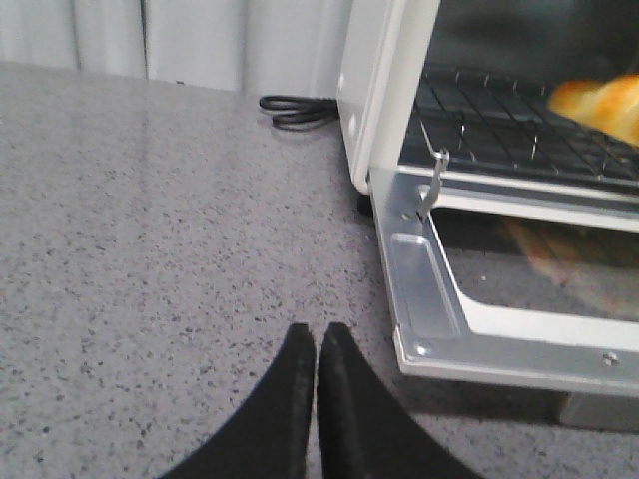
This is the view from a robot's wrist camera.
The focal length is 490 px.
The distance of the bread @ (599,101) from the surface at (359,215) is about 16.7 cm.
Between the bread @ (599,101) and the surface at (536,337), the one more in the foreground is the surface at (536,337).
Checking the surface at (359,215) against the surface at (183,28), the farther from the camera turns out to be the surface at (183,28).
